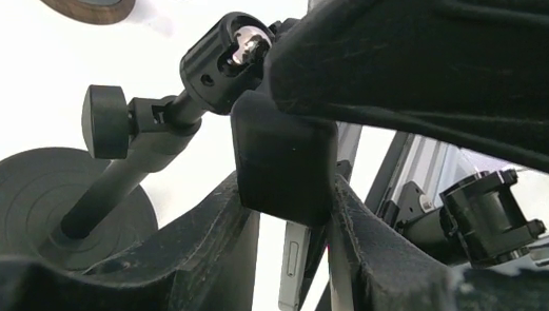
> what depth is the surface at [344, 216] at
4.0 inches
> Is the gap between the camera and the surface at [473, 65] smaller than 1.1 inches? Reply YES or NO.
NO
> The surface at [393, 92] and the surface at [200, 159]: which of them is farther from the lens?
the surface at [200, 159]
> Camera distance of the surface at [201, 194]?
14.4 inches
